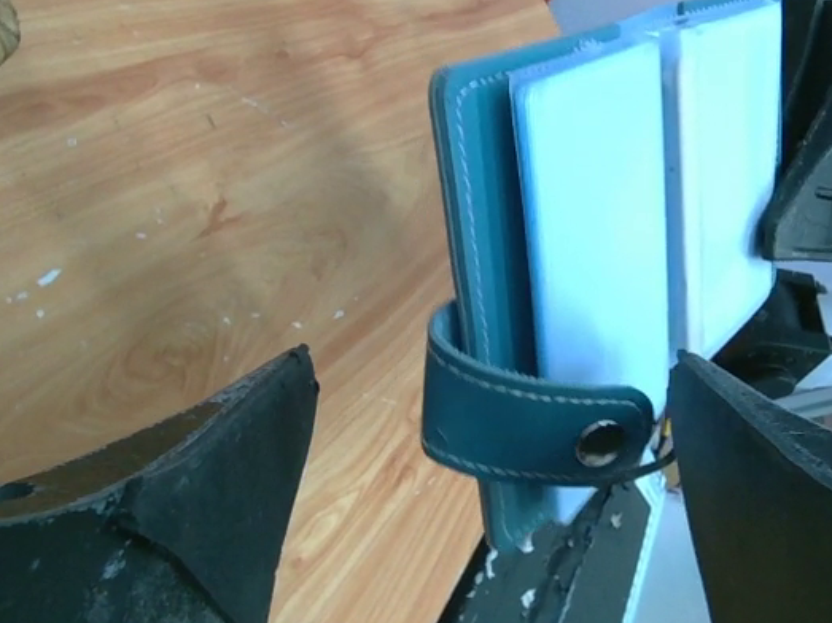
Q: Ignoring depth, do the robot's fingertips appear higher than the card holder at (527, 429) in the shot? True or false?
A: true
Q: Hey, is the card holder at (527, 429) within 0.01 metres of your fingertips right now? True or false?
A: false
